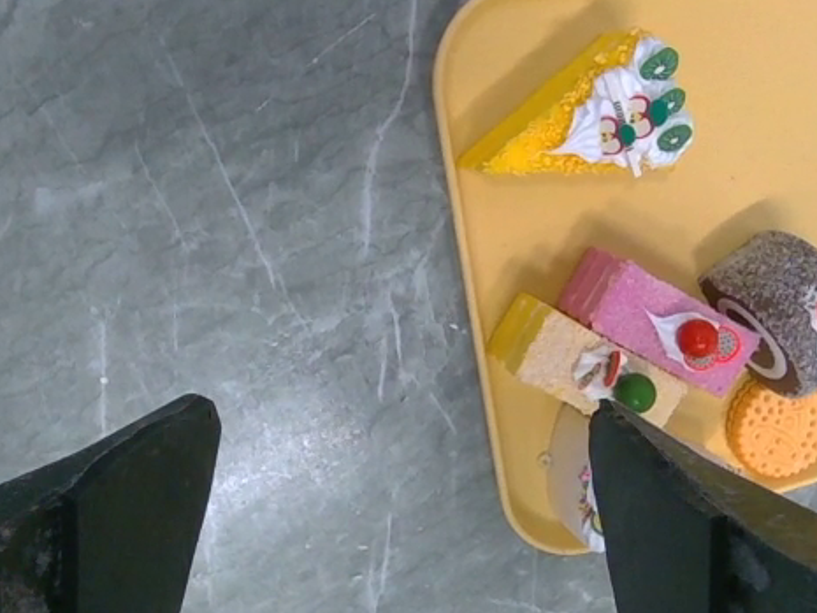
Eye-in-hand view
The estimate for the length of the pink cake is 71 millimeters.
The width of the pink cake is 25 millimeters.
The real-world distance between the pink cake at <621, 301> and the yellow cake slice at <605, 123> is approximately 61 millimeters.
